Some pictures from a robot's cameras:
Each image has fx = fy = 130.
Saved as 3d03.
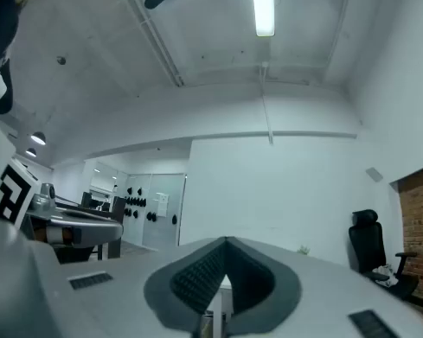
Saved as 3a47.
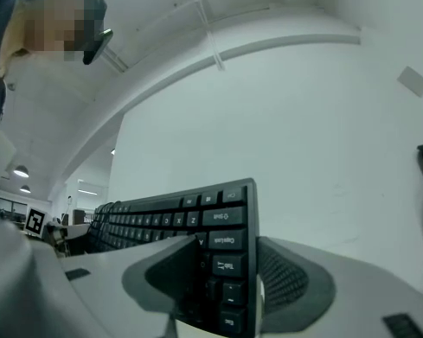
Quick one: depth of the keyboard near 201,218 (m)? Approx. 0.12 m
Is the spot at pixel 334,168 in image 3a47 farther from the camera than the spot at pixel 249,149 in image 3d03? No
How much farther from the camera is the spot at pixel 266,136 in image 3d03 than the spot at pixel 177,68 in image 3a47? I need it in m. 0.58 m
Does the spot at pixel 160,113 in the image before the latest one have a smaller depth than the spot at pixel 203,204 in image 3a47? No
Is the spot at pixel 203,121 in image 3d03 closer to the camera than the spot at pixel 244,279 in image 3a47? No
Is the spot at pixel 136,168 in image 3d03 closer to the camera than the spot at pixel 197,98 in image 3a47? No
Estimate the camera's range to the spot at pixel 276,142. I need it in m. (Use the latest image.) Approx. 0.49 m
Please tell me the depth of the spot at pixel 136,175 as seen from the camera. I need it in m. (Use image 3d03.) Approx. 4.03 m
